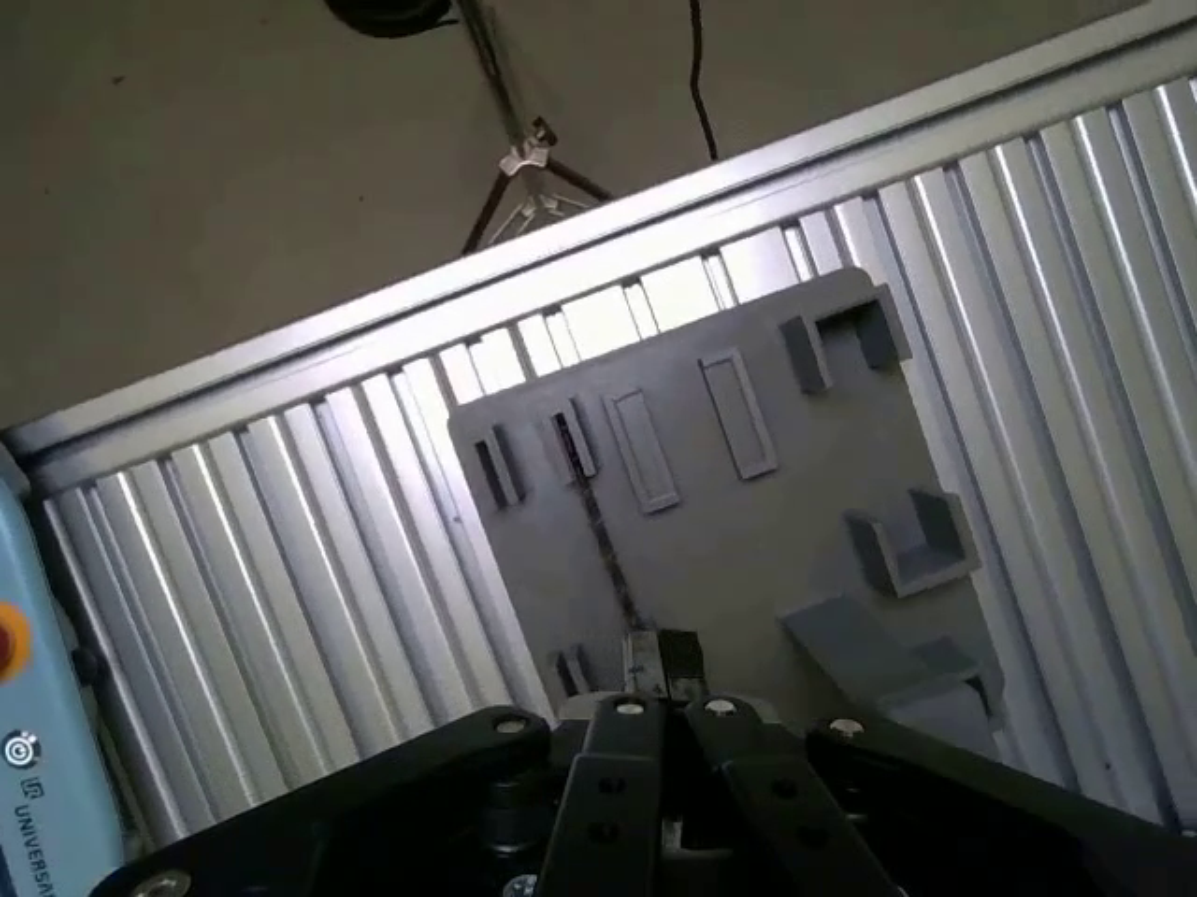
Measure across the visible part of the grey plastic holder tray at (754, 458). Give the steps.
True size: about 20.3 cm
Edges: (520, 618), (934, 480)
Size in pixels = sqrt((934 - 520)^2 + (618 - 480)^2) = 436 px
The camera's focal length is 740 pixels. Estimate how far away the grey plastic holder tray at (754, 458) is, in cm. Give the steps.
Distance = focal length * true size / size in pixels = 740 * 20.3 / 436 = 34.5 cm
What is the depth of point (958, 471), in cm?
35.2
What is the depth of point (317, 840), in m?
0.085
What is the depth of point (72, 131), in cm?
112.6
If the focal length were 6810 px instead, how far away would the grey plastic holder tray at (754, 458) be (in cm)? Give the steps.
Distance = focal length * true size / size in pixels = 6810 * 20.3 / 436 = 317.1 cm
